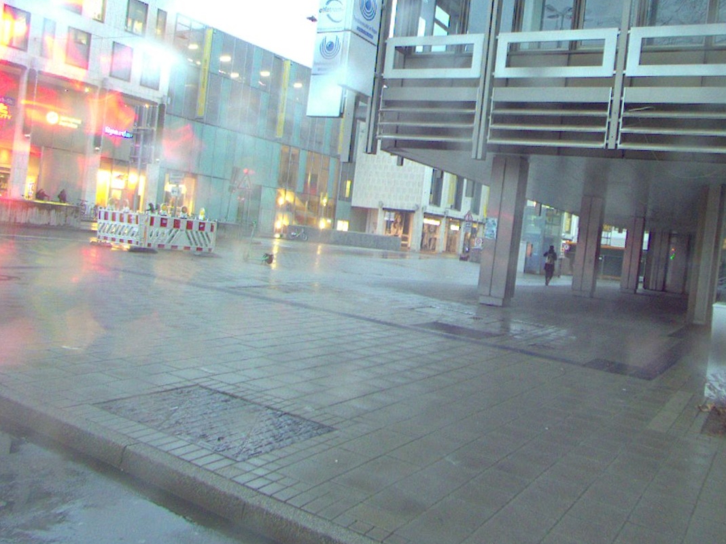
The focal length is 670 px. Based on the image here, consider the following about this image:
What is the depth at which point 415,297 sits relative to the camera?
14.3 meters

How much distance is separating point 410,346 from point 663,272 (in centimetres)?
2837

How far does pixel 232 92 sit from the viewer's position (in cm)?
6406

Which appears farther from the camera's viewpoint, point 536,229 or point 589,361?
point 536,229

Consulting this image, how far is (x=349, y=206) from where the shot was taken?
262ft

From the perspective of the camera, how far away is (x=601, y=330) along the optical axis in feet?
39.2

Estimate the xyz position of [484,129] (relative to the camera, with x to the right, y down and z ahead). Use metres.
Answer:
(2.33, -2.61, 12.54)

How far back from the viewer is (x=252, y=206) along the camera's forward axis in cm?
2578

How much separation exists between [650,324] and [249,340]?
9183mm

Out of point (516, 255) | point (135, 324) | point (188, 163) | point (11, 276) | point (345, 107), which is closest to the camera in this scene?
point (135, 324)

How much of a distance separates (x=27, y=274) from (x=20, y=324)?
4.66 m

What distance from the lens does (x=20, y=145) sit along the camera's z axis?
46312 mm

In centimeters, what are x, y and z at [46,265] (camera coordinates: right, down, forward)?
(-595, -12, 1325)

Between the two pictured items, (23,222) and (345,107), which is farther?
(23,222)

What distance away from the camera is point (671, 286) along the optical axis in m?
33.0

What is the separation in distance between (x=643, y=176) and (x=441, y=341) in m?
7.91

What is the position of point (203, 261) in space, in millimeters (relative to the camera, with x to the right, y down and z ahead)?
(-4767, -307, 20811)

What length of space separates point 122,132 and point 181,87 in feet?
30.4

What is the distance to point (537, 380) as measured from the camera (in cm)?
717

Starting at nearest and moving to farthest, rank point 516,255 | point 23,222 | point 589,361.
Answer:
point 589,361
point 516,255
point 23,222

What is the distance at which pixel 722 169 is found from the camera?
11.9 metres

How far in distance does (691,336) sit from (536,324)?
2856 millimetres

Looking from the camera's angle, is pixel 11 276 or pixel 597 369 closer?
pixel 597 369
